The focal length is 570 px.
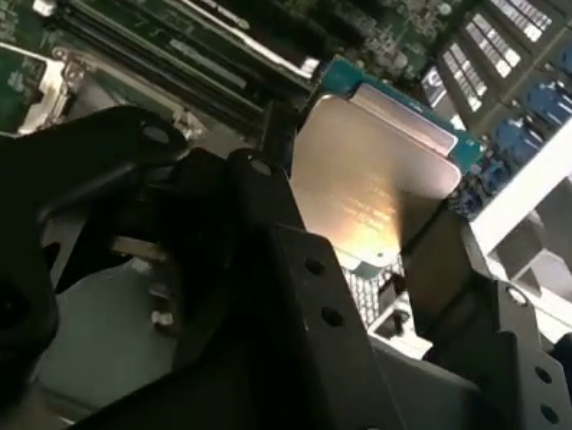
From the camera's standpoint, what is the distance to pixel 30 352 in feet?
0.210

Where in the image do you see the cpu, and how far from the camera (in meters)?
(365, 169), 0.140 meters

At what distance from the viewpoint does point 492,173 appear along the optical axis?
0.253m

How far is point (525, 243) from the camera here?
0.408 meters

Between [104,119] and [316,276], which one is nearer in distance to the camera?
[316,276]

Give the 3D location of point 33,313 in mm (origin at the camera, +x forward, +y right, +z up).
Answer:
(66, -28, -11)

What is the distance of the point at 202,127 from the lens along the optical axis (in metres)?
0.377

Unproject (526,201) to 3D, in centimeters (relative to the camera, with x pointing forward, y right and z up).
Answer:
(22.0, 9.6, 0.5)

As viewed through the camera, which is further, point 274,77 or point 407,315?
point 274,77

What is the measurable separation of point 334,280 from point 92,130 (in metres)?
0.051

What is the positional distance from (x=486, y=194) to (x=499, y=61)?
2.55 inches

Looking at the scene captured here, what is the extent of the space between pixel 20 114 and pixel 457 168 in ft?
1.068

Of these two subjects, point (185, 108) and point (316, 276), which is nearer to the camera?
point (316, 276)

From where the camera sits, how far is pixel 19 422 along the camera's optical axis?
0.064 m

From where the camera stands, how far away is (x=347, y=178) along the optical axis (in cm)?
14.2

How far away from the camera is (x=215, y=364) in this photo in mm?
77

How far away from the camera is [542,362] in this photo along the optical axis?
91mm
